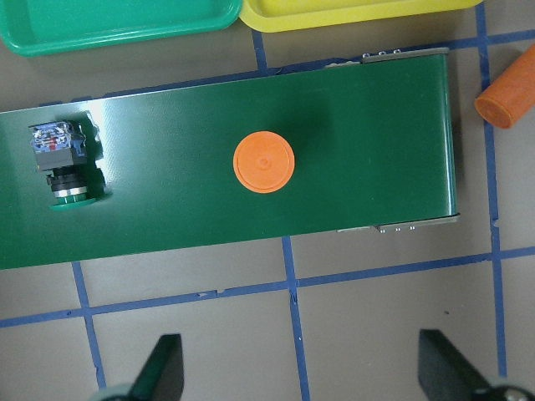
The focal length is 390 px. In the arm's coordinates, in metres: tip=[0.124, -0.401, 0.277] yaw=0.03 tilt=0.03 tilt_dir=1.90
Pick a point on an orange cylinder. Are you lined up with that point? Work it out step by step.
Orange cylinder: pixel (507, 99)
Spot straight below the gripper: (283, 231)
Gap right in the picture: about 0.224 m
Gap up in the picture: about 0.134 m
Picture right, in the arm's axes = (cos(yaw), sin(yaw)) = (cos(0.03), sin(0.03)) = (1.000, 0.030)
Picture up, in the arm's axes = (-sin(yaw), cos(yaw)) = (-0.030, 1.000)
Move = gap right * picture right + gap up * picture up = 0.224 * (1.000, 0.030) + 0.134 * (-0.030, 1.000) = (0.220, 0.141) m
New position = tip + move = (0.124, -0.401) + (0.220, 0.141) = (0.344, -0.260) m
Length of the move = sqrt(0.220^2 + 0.141^2) = 0.261 m
Lined up (within 0.02 m)? 0.261 >= 0.02, so no
